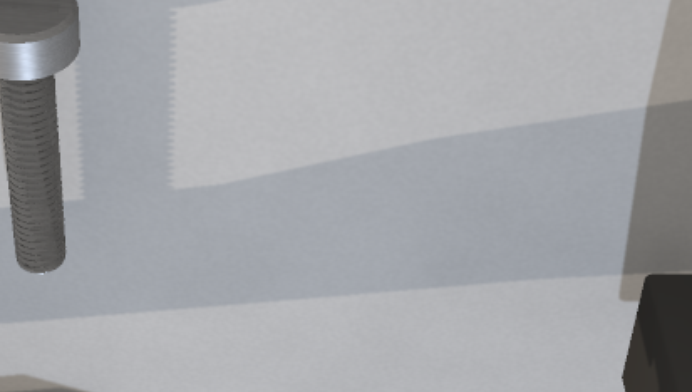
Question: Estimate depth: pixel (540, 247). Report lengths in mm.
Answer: 151

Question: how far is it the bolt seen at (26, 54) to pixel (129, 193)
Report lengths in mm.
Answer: 32

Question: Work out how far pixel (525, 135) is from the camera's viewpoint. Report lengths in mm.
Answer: 138

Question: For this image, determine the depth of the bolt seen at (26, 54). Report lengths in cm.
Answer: 11.7

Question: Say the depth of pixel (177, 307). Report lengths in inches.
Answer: 6.3

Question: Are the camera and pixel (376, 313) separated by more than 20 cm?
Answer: no

